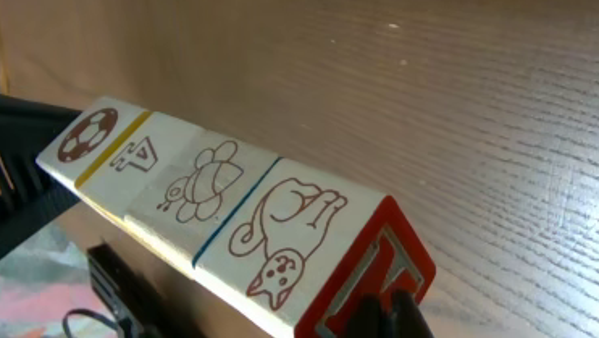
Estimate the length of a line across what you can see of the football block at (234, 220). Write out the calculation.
True span ≈ 3.0 cm
Endpoints: (194, 279), (279, 157)
Span in pixels = √((279 − 194)² + (279 − 157)²) = 149 px
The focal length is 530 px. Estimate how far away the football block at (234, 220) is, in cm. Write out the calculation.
Distance = focal length × true span / span in pixels = 530 × 3.0 / 149 = 10.7 cm
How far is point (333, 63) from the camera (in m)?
0.278
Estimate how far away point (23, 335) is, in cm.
94.8
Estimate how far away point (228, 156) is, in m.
0.123
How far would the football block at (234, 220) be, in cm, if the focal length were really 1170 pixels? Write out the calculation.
Distance = focal length × true span / span in pixels = 1170 × 3.0 / 149 = 23.6 cm
